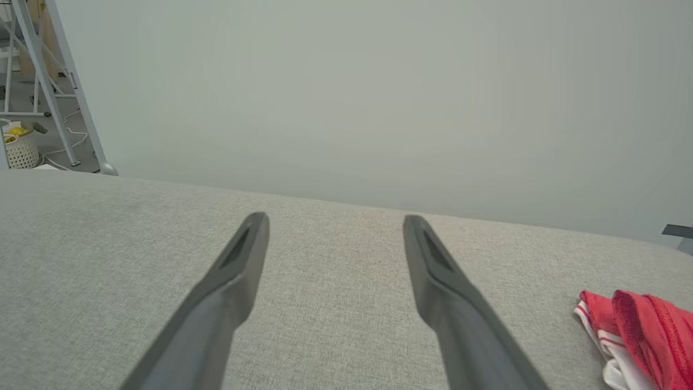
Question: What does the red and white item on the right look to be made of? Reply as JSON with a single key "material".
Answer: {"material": "fabric"}

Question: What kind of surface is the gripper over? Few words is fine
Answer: Light grey, fabric-like surface

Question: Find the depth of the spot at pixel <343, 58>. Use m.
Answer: 0.550 metres

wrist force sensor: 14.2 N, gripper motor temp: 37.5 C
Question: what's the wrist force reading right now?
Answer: The wrist force sensor reads 14.2 N.

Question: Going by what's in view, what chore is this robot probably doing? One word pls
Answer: Laundry

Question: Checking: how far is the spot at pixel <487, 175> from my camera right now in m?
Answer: 0.593 metres

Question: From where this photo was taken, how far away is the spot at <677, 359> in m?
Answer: 0.210 metres

